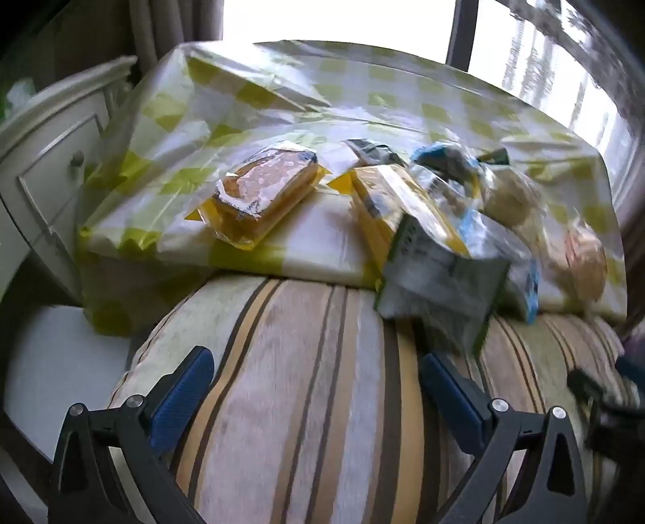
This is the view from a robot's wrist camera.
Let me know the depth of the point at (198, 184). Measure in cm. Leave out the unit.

18.1

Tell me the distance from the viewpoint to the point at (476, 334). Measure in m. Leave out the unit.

0.115

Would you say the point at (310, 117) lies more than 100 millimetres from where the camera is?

yes

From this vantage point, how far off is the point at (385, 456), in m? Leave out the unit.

0.076

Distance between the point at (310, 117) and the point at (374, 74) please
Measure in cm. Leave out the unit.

25.3

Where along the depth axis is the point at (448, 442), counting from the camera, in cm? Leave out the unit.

7.8

